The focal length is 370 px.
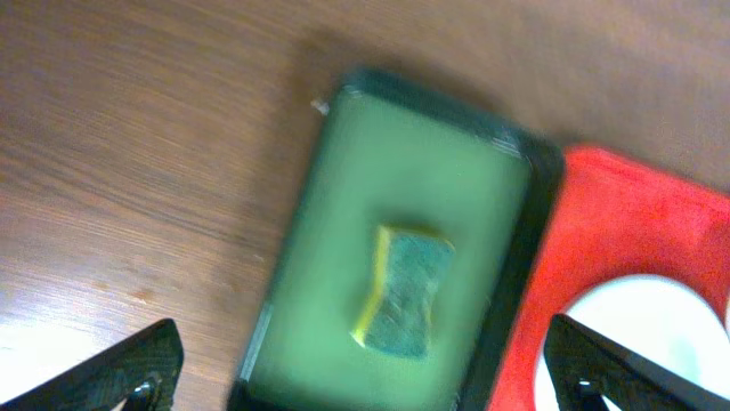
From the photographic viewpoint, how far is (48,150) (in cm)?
26.7

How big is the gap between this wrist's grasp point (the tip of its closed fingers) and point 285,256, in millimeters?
199

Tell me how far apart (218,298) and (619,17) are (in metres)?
0.426

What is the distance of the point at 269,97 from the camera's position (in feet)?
0.949

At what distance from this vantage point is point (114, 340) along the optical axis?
27.4cm

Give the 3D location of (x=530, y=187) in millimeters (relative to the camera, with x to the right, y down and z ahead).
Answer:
(137, -16, 310)

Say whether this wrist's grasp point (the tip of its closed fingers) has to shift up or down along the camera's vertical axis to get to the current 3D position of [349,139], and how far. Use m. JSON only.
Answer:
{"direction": "up", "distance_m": 0.086}

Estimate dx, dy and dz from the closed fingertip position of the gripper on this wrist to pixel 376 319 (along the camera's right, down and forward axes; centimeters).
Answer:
(0.8, 5.2, 18.5)

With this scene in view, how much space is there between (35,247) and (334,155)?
0.746 ft

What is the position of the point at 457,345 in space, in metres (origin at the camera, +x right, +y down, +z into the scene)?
(0.075, 0.116, 0.308)

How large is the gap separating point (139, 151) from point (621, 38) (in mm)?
422

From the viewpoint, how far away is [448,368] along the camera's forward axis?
30.7cm

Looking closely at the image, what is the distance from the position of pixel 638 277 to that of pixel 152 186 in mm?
421

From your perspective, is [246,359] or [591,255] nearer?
[246,359]

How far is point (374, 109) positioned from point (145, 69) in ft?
0.577

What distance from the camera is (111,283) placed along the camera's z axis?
27.3 centimetres

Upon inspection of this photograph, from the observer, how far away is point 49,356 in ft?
0.878

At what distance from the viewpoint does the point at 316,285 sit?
29.2 cm

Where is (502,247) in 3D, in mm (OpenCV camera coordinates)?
(114, 35, 313)

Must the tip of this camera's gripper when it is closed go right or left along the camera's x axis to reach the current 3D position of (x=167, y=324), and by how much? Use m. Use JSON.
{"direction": "left", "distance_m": 0.048}

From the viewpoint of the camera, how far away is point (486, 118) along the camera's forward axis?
0.278 meters

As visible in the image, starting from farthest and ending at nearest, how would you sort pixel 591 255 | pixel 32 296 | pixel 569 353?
pixel 591 255
pixel 32 296
pixel 569 353

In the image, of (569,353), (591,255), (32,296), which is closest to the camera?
(569,353)

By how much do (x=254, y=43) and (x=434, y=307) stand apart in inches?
10.02

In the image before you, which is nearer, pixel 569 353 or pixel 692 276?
pixel 569 353

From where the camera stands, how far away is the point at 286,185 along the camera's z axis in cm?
29.2

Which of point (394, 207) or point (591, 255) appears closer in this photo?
point (394, 207)
